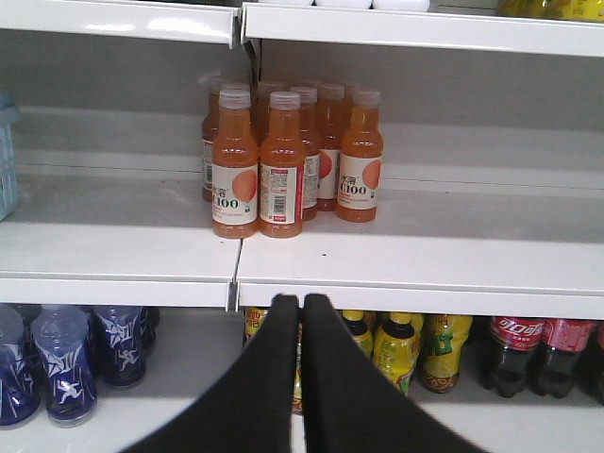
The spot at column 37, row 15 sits 16.6 inches from the camera.
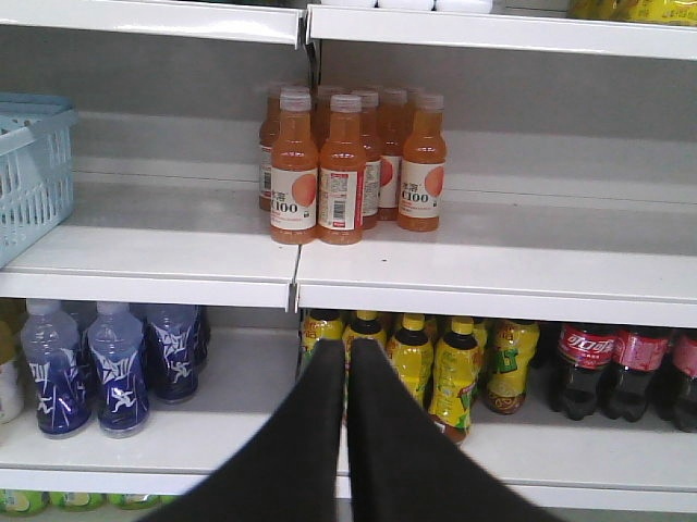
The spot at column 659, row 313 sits 25.7 inches from the camera.
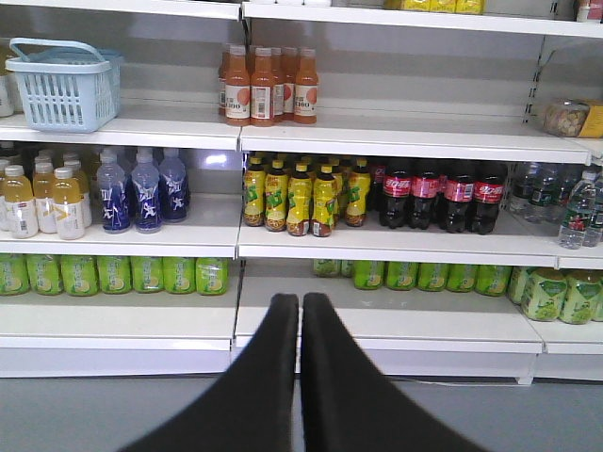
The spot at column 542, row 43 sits 55.5 inches from the camera.
